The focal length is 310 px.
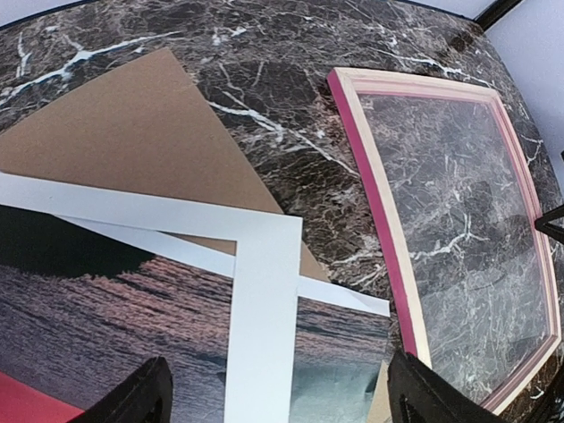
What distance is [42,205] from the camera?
0.607 ft

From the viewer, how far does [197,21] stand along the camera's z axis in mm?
270

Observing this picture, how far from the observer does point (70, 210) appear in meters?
0.192

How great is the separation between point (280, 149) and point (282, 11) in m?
0.189

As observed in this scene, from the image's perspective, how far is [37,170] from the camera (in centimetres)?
18.9

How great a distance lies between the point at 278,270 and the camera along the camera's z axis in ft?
0.756

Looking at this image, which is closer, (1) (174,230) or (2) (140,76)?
(1) (174,230)

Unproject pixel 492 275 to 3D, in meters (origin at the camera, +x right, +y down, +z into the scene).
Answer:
(0.262, 0.080, 0.315)

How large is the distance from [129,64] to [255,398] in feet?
0.988

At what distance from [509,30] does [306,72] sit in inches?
24.53

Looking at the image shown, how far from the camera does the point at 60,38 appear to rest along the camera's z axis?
21.9 cm

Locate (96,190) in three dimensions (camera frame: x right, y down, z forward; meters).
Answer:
(-0.140, -0.016, 0.202)

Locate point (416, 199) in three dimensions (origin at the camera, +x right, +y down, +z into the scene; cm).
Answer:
(14.1, -1.2, 29.9)

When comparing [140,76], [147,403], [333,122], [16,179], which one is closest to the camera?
[147,403]

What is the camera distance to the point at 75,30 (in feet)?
0.741

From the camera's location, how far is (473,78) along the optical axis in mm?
414

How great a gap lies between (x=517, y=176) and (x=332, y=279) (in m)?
0.375

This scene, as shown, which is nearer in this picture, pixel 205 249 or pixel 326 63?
pixel 205 249

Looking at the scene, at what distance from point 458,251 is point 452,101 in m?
0.215

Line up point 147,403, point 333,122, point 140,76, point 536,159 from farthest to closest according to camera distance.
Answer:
point 536,159, point 333,122, point 140,76, point 147,403

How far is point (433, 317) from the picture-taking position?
0.273 m

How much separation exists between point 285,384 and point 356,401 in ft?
0.226
